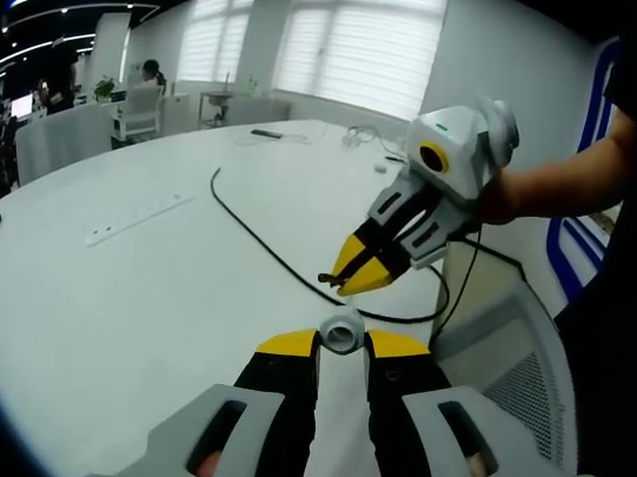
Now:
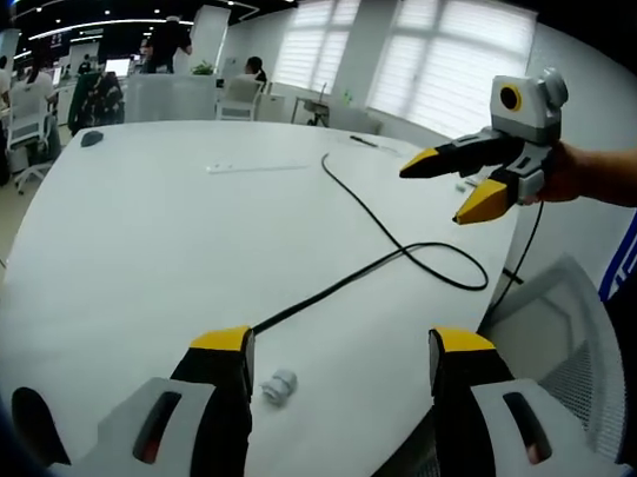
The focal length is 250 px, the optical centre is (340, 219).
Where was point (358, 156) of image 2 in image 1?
[257, 158]
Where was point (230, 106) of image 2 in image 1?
[132, 120]
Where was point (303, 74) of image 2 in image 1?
[206, 67]
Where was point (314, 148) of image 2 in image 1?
[207, 165]
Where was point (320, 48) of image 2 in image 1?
[222, 36]
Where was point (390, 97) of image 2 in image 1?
[296, 75]
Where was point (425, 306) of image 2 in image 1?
[344, 380]
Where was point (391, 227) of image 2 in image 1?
[292, 261]
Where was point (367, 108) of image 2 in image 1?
[274, 91]
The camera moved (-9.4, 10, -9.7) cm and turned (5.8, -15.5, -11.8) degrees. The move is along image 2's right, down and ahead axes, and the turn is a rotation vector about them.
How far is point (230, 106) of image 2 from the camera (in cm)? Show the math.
Match in image 1: (132, 120)
Lens distortion: too large to triangulate
Estimated depth ≈ 263.6 cm
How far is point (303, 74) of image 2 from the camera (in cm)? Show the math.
Match in image 1: (206, 67)
Lens distortion: too large to triangulate
Estimated depth ≈ 382.8 cm
